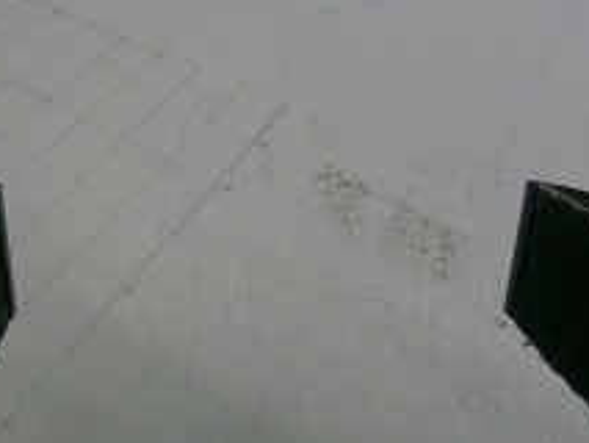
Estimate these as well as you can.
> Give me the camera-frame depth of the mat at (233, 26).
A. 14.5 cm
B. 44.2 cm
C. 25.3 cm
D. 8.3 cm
C
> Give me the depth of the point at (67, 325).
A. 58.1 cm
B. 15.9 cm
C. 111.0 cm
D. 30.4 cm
B
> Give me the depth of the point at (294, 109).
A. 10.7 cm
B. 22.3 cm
B
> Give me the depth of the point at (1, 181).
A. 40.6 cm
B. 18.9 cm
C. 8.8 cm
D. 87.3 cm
B
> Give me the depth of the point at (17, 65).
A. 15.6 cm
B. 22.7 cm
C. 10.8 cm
B
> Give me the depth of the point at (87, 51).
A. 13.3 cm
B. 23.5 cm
B
